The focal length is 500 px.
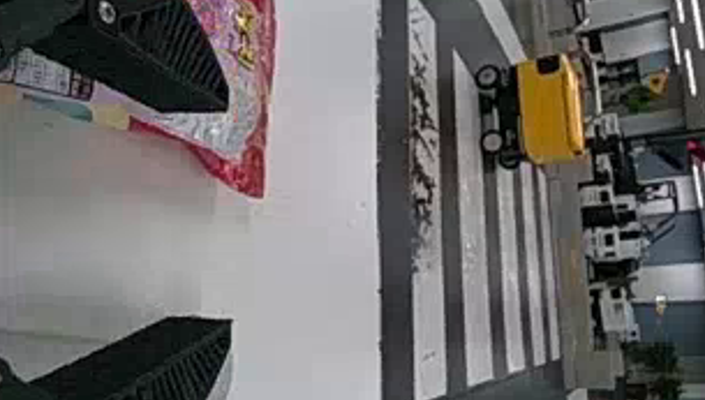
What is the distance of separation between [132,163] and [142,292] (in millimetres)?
84

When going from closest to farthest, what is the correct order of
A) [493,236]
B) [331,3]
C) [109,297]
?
[109,297] < [331,3] < [493,236]

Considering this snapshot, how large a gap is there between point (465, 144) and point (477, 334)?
1.277 metres

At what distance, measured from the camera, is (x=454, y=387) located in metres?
2.719

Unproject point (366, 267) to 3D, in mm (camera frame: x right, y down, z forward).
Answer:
(17, 78, 582)

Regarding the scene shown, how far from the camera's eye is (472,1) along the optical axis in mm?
4105

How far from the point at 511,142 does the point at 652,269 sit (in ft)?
34.565

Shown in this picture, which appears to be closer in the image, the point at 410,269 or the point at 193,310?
the point at 193,310

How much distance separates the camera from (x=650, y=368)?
37.414ft

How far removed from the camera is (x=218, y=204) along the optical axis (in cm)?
40.0

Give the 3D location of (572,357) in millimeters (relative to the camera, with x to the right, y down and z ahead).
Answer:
(2696, 1936, 5867)

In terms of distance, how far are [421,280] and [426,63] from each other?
1.311 meters

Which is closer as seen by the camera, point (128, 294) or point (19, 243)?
point (19, 243)

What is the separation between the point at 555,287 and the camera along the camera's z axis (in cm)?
579.7

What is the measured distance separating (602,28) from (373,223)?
1416.0 centimetres

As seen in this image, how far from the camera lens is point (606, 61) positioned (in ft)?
42.882

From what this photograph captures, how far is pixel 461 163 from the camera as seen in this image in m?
3.299

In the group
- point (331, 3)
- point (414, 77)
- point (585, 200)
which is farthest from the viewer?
point (585, 200)

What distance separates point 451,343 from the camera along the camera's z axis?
2772 millimetres

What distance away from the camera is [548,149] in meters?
3.633

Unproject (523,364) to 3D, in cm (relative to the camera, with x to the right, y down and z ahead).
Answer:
(144.9, 139.4, 409.0)

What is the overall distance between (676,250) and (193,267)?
1393.7 centimetres
